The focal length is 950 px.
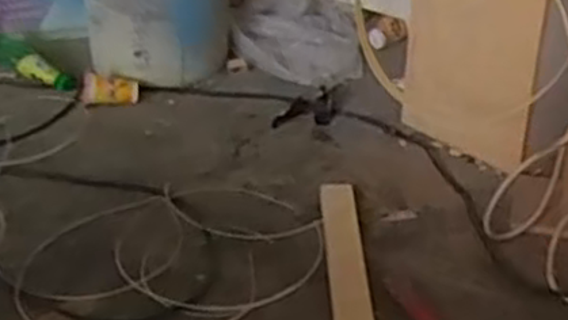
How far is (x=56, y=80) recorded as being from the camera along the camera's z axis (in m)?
1.860

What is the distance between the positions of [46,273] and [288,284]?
335mm

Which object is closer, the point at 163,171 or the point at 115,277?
the point at 115,277

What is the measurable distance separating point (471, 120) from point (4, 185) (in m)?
0.770

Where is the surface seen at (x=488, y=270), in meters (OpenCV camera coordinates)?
(0.299, 0.161, 1.389)

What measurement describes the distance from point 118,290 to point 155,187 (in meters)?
0.307

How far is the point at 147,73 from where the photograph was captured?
191.0 centimetres

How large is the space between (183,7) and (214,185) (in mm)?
436

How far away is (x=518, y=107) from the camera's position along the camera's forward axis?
61.19 inches

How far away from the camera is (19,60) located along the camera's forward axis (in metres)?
1.889

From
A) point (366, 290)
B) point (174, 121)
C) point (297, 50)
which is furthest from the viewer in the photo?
point (297, 50)

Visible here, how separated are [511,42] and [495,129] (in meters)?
0.148

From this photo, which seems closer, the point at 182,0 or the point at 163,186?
the point at 163,186

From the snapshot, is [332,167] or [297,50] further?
[297,50]

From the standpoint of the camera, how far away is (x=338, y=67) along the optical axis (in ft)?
6.579

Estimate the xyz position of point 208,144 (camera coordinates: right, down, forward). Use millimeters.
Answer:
(-137, -29, 1746)

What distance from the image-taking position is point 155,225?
147.2 centimetres

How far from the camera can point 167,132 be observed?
175.4 cm

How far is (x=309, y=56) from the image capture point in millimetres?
2011

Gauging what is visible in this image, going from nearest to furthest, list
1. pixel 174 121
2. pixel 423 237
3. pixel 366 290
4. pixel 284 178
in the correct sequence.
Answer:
pixel 366 290 < pixel 423 237 < pixel 284 178 < pixel 174 121

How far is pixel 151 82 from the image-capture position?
1923 millimetres

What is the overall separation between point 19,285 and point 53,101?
1.918 feet

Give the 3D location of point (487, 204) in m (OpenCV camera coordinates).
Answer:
(0.319, 0.070, 1.489)
